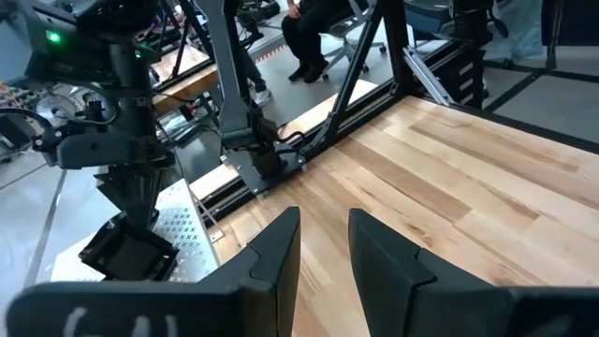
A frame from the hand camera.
Q: Estimate the distance between the camera and the point at 135,271.
A. 13.1 in
B. 7.9 in
A: A
Q: Estimate the distance between the camera and the point at 213,135.
A. 638.9 in
B. 191.9 in
C. 105.1 in
D. 350.1 in
A: C
Q: Estimate the distance between the camera and the point at 518,182.
A. 17.2 in
B. 10.3 in
A: A
Q: Estimate the distance between the camera and the point at 348,294.
A. 28.5 in
B. 15.8 in
A: B
Q: Estimate the distance between the camera and the point at 475,183.
A. 11.9 in
B. 7.8 in
C. 18.2 in
A: C
Q: Estimate the distance between the camera and the point at 239,69.
A. 20.9 in
B. 10.1 in
A: A
Q: Tell me the distance from the camera to the point at 225,114.
A. 38.0 in
B. 21.3 in
A: B
Q: I'm wondering how far the point at 213,135 is from the point at 135,271.
A. 183.5 in
B. 96.4 in
C. 50.6 in
A: B
